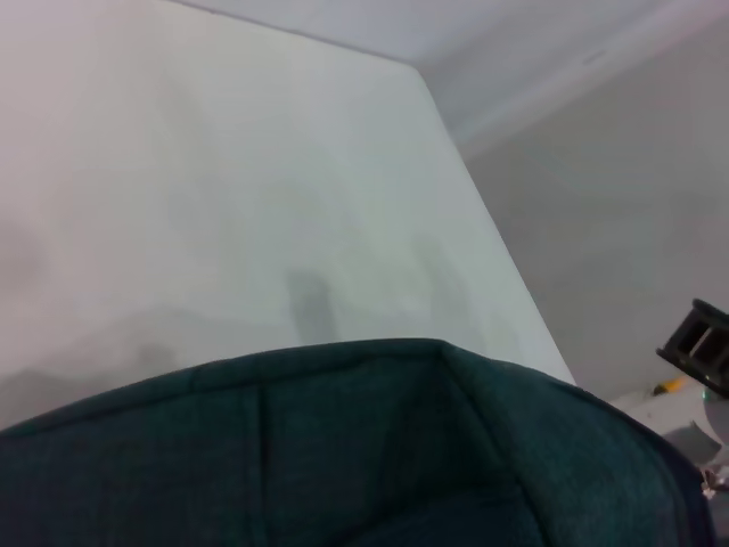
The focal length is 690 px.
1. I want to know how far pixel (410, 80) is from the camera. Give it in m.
about 0.782 m
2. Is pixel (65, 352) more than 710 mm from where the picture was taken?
no
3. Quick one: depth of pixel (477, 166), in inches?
about 60.3 in
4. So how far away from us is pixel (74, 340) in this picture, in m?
about 0.316 m
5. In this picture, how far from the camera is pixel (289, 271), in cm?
about 46.5 cm
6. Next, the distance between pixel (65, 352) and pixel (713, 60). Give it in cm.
about 136.2 cm
